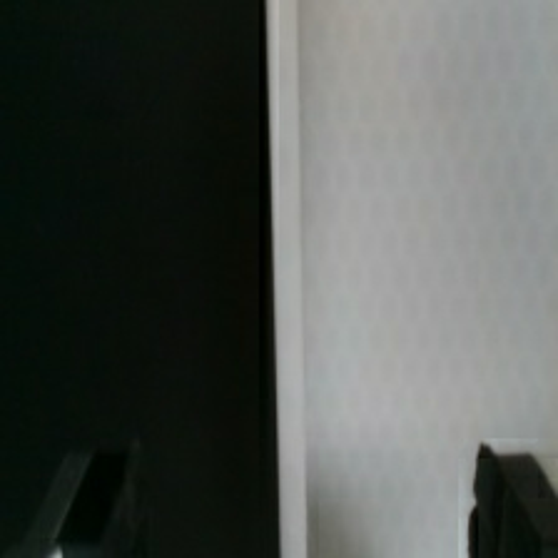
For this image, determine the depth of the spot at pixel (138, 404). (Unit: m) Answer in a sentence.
The camera is 0.134 m from the spot at pixel (138, 404).
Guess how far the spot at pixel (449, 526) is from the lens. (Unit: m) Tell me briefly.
Maybe 0.134 m.
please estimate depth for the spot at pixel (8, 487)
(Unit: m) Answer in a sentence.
It's 0.141 m away.
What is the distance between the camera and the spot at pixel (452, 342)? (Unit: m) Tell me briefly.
Close to 0.124 m.
